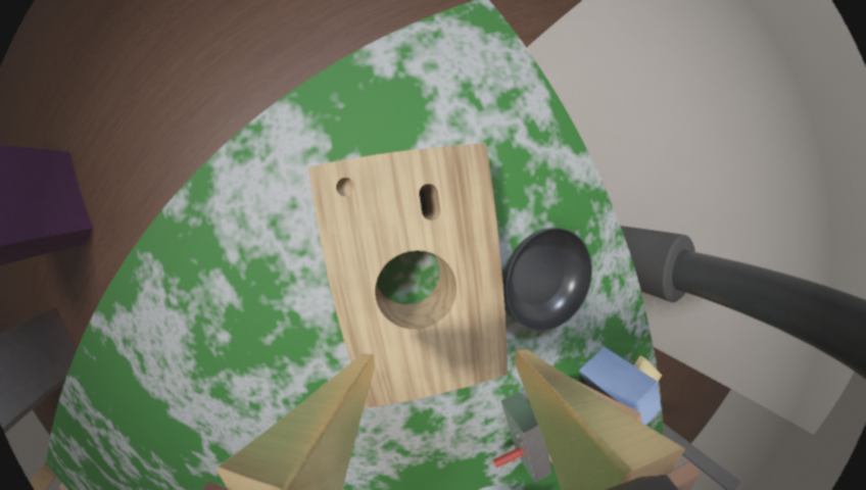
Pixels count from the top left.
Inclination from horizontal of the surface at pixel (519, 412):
90°
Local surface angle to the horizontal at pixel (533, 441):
0°
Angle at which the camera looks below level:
76°
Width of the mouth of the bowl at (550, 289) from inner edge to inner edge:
8.6 cm
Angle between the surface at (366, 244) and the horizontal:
0°
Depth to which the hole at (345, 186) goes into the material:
0.6 cm
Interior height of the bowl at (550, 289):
2.1 cm
